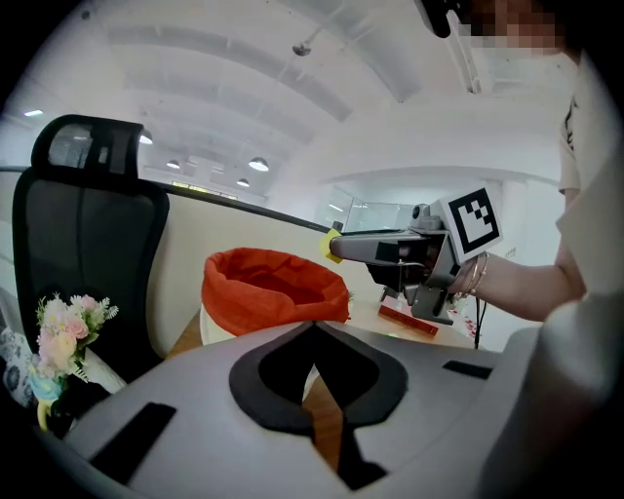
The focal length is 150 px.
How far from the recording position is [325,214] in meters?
3.884

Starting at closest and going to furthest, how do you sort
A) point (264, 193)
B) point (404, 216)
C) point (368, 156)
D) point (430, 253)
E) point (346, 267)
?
point (430, 253), point (346, 267), point (368, 156), point (404, 216), point (264, 193)

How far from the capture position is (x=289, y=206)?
4.150 meters

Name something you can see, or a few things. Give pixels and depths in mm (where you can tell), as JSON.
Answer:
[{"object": "yellow block", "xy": [327, 241], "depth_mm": 186}, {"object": "container", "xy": [273, 289]}]

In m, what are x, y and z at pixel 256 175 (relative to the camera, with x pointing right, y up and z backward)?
(-1.971, 2.564, -4.708)

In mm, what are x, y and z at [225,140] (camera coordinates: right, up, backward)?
(-2705, 3352, -3578)

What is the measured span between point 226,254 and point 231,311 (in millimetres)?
108

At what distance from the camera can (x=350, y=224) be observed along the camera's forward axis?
434.3 centimetres

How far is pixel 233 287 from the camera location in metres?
0.102

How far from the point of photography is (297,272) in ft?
0.874

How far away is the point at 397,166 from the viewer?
1.791 metres

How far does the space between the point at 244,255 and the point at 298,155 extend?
474.9 cm

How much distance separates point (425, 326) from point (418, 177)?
3550 mm

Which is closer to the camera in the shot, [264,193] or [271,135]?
[271,135]

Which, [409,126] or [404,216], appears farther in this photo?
[404,216]

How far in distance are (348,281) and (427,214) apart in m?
0.738

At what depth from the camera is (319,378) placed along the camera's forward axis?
21.6 cm

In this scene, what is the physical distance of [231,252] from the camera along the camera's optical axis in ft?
0.640
